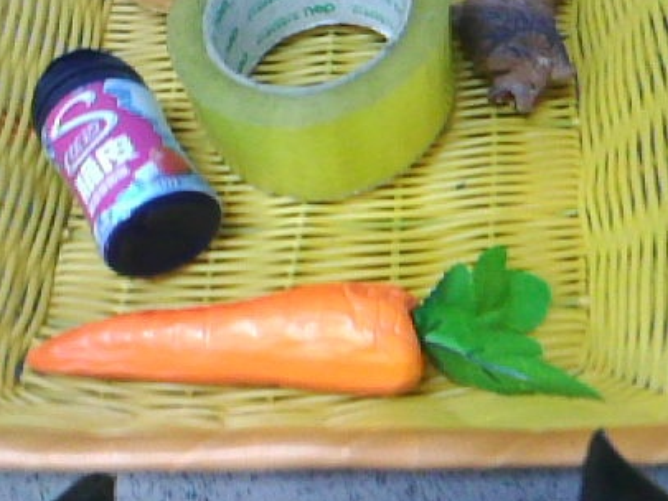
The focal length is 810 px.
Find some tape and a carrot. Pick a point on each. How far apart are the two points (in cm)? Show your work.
Tape: at (329, 140), depth ≈ 29.9 cm
Carrot: at (335, 335), depth ≈ 26.8 cm
Offset in the image plane ≈ 7.0 cm
Depth offset = 29.9 − 26.8 = 3.1 cm
Distance = √(offset in the image plane² + depth offset²) = √(7.0² + 3.1²) = 7.7 cm
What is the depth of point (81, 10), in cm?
37.1
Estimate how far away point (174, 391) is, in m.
0.287
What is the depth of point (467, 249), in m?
0.324
